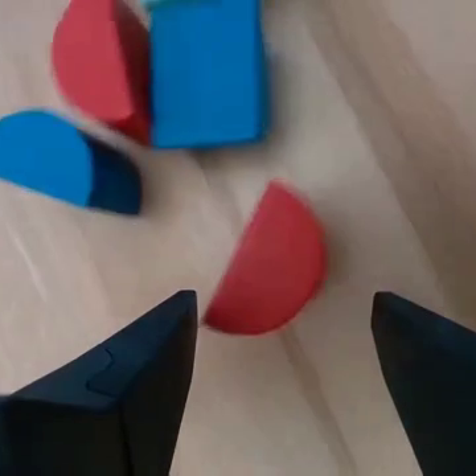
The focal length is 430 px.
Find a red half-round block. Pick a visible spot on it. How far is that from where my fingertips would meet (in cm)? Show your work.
Where the fingertips would meet: pixel (286, 317), depth ≈ 11.0 cm
Red half-round block: pixel (267, 265), depth ≈ 10.5 cm
Forward = object depth - fingertip depth = 10.5 - 11.0 = -0.5 cm
Right of the fingertips ≈ -0.5 cm
Down from the fingertips ≈ -1.4 cm
Distance = sqrt(forward^2 + right^2 + down^2) = sqrt((-0.5)^2 + (-0.5)^2 + (-1.4)^2) = 1.6 cm
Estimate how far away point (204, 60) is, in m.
0.11
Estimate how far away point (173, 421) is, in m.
0.09
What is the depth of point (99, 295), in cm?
14.0
